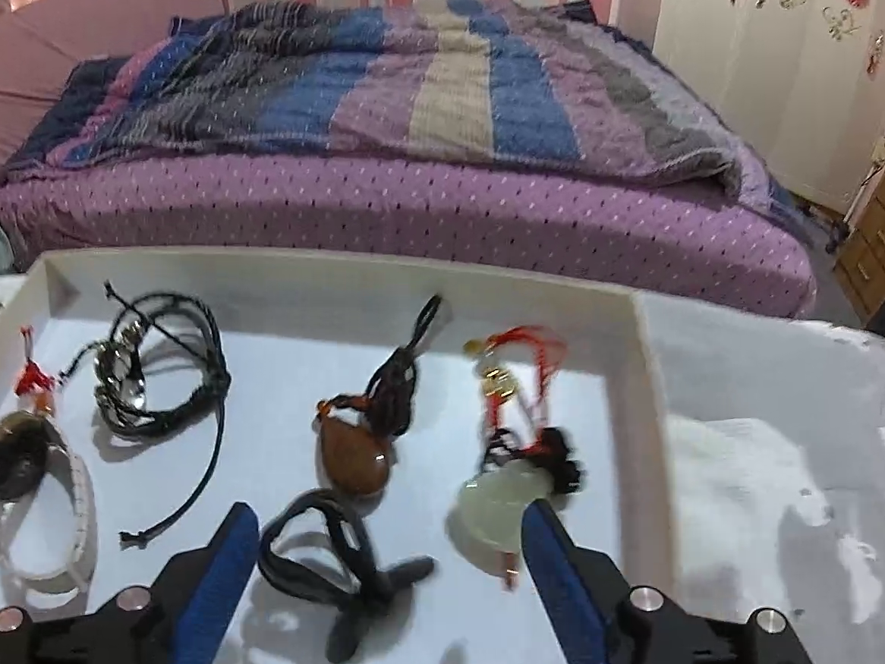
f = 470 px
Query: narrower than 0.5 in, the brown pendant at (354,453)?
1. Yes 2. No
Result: 2.
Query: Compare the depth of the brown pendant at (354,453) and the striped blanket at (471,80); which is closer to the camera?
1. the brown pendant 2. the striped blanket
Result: 1.
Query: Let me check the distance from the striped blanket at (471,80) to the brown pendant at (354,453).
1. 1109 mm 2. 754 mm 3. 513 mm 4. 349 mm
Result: 1.
